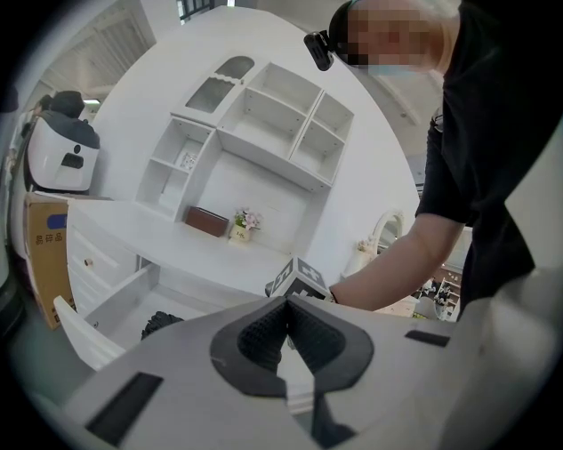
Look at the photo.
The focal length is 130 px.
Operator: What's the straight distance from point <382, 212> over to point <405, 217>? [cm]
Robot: roughly 52.0 cm
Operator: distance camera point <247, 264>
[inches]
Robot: Approximately 19.3 in.
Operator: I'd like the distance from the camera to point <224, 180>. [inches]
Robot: Depth: 32.1 in.
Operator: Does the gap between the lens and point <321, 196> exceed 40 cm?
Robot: Yes
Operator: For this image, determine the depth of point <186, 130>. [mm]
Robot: 599 mm from the camera.
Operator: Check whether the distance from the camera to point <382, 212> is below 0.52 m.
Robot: No
